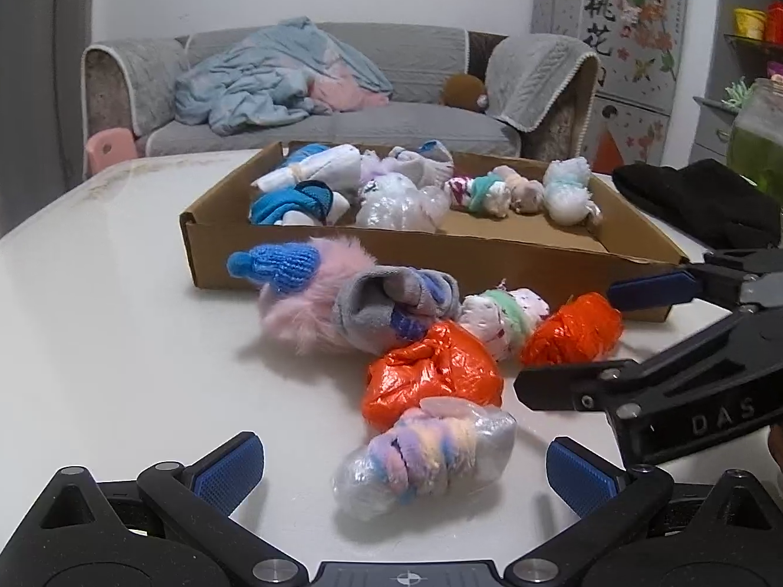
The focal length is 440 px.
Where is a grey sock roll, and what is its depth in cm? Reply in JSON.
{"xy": [392, 306], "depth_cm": 17.6}
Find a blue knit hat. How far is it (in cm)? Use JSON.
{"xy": [298, 288], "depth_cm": 19.4}
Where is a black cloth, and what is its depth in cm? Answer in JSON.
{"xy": [698, 205], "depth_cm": 42.3}
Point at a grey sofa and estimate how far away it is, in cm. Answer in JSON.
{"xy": [350, 131], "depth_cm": 120.3}
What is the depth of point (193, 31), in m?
1.403
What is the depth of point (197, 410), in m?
0.182
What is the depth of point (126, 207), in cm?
39.0
